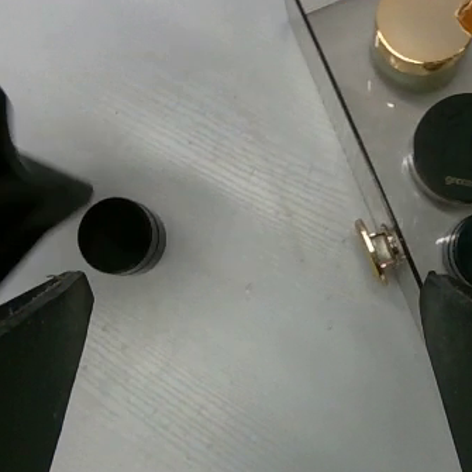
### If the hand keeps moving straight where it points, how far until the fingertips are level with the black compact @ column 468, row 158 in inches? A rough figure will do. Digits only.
5

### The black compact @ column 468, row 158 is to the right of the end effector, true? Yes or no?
Yes.

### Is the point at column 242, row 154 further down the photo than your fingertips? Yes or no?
No.

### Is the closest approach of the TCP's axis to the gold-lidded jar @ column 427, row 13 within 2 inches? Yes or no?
No.

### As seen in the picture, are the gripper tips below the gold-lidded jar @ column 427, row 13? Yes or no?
Yes.

